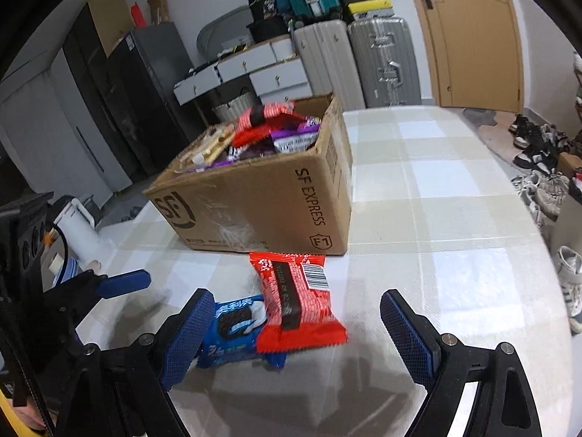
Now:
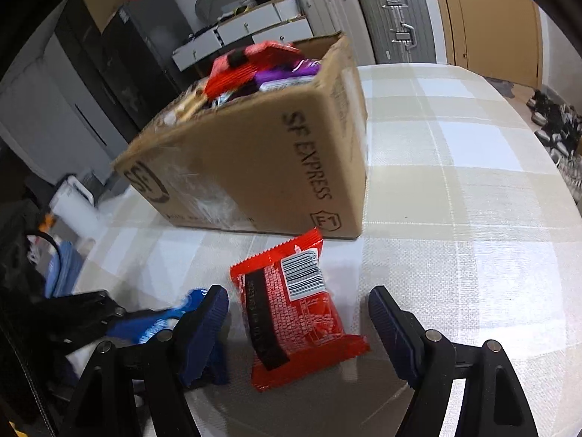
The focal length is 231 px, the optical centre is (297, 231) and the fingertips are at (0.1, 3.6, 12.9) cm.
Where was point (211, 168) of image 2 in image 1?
[239, 202]
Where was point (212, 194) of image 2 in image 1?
[235, 222]
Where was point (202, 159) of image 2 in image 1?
[232, 195]
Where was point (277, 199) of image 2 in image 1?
[286, 226]
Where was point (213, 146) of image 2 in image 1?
[243, 186]
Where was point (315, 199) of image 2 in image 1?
[313, 225]
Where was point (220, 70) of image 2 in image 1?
[244, 128]
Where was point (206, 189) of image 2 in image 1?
[231, 218]
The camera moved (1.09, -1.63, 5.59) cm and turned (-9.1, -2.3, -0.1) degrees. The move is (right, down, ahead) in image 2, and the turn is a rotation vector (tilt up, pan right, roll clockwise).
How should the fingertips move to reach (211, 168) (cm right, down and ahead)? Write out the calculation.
Same point in image 1: (239, 202)
Lens distortion: too large to triangulate
Depth by eye ≈ 13.3 cm
Right of the camera ≈ -5.4 cm
Down from the camera ≈ -3.9 cm
Offset = (right, down, depth) - fingertips = (-5.4, -3.9, 13.3) - (0.1, 3.6, 12.9) = (-5.5, -7.5, 0.4) cm
Between the fingers? no
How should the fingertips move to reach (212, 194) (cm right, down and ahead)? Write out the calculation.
Same point in image 1: (235, 222)
Lens distortion: too large to triangulate
Depth by eye ≈ 15.8 cm
Right of the camera ≈ -6.2 cm
Down from the camera ≈ -2.7 cm
Offset = (right, down, depth) - fingertips = (-6.2, -2.7, 15.8) - (0.1, 3.6, 12.9) = (-6.3, -6.3, 2.9) cm
Between the fingers? no
